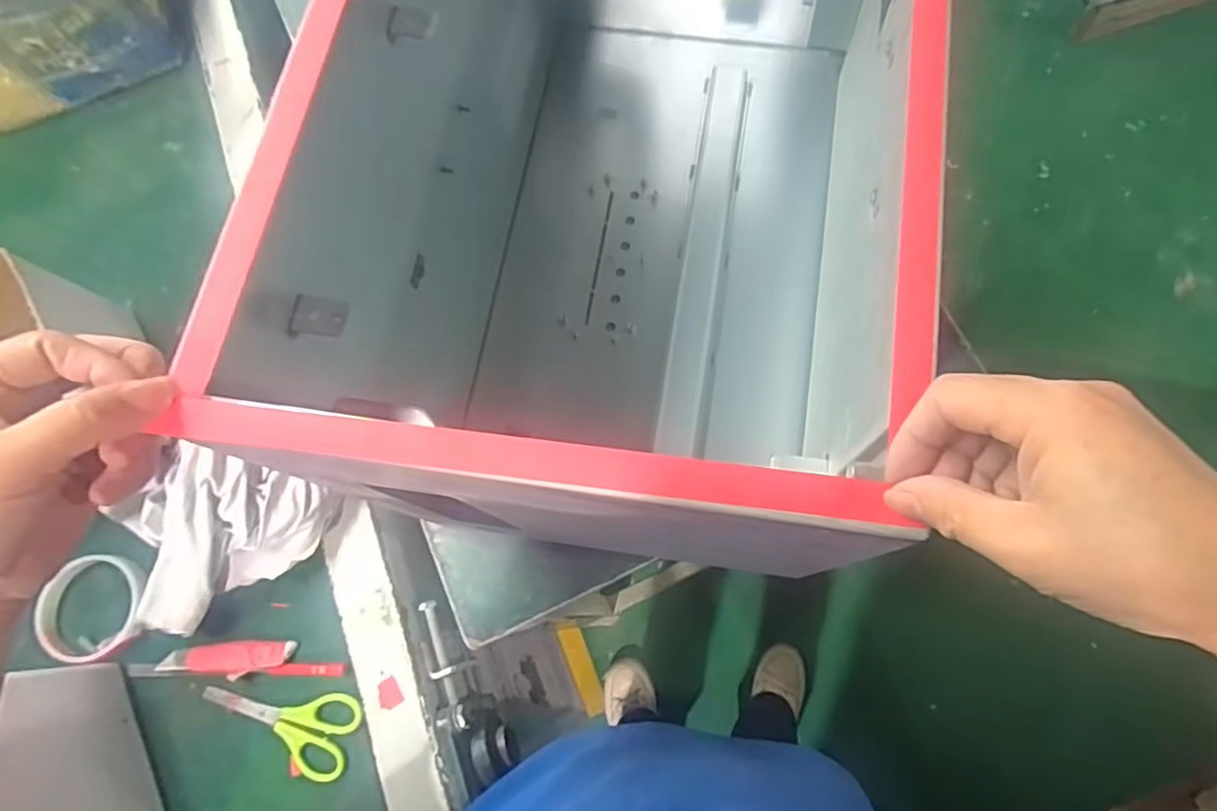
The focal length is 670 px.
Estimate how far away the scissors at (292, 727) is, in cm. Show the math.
Edge pixels: (203, 698), (361, 705)
Actual size across the view: about 12.3 cm
Size in the image = sqrt((361 - 203)^2 + (705 - 698)^2) = 158 px
Depth = focal length * actual size / size in the image = 670 * 12.3 / 158 = 52.2 cm
